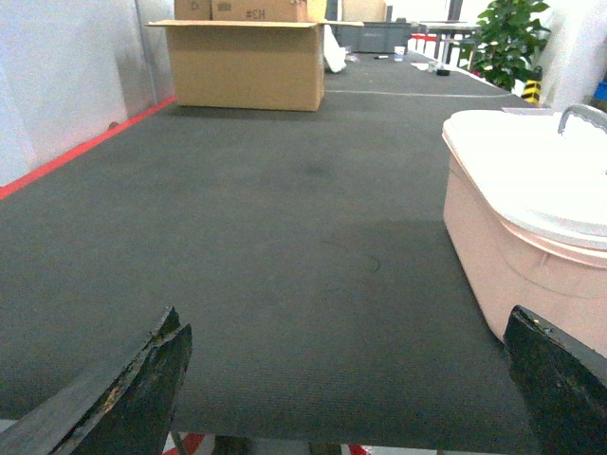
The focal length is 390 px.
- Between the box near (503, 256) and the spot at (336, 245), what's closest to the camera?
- The box near (503, 256) is nearer the lens.
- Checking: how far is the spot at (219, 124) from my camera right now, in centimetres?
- Maybe 106.7 centimetres.
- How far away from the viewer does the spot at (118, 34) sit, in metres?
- The depth is 1.063 metres.
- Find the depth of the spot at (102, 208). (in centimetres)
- The depth is 62.9 centimetres.
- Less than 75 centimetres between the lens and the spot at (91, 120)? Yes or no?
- No
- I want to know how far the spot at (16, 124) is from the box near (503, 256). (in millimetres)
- Close to 878 millimetres.
